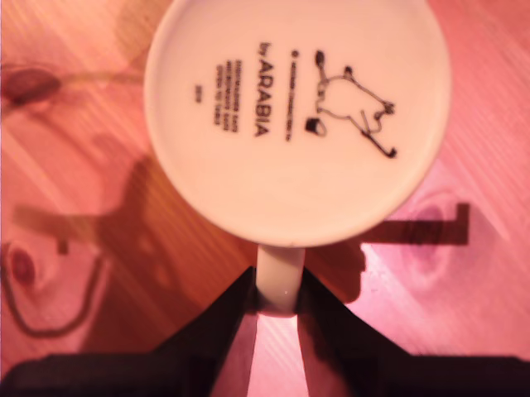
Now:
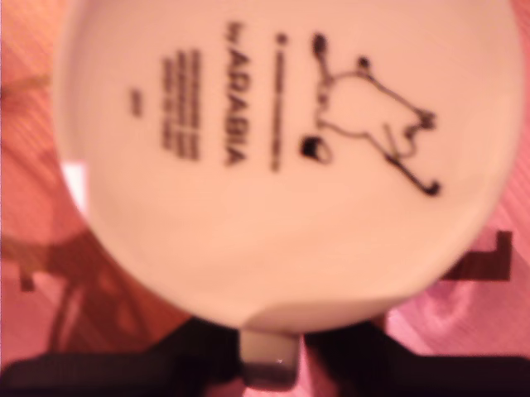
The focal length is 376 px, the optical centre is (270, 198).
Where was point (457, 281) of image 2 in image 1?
[437, 245]
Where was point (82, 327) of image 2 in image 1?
[126, 283]
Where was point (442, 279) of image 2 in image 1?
[425, 242]
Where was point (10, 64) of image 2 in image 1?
[70, 64]
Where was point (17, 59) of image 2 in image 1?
[76, 60]
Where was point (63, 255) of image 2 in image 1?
[111, 222]
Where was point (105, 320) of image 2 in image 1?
[145, 277]
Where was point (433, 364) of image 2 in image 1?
on the gripper
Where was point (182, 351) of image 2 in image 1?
on the gripper
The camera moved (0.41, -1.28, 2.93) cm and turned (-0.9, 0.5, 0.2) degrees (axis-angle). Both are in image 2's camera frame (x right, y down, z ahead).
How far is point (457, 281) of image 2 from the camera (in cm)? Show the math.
Same point in image 1: (437, 245)
Lens distortion: small
With the camera's turn undone = (437, 245) rotated by (0.9, -0.5, -0.2) degrees = (433, 238)
Disparity in y = 238 − 281 = -43 px
Pixels from centre = 238 − 198 = 40 px
Depth = (focal length × move down − pixels from centre × move ahead) / disparity = (376 × (-1.28) − 40 × 2.93) / (-43) = (-481.28 − 117.2) / (-43) = -598.48 / (-43) = 13.9 cm
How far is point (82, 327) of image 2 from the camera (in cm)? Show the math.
Same point in image 1: (126, 283)
Lens distortion: small
With the camera's turn undone = (126, 283) rotated by (0.9, -0.5, -0.2) degrees = (123, 278)
Disparity in y = 278 − 327 = -49 px
Pixels from centre = 278 − 198 = 80 px
Depth = (focal length × move down − pixels from centre × move ahead) / disparity = (376 × (-1.28) − 80 × 2.93) / (-49) = (-481.28 − 234.4) / (-49) = -715.68 / (-49) = 14.6 cm
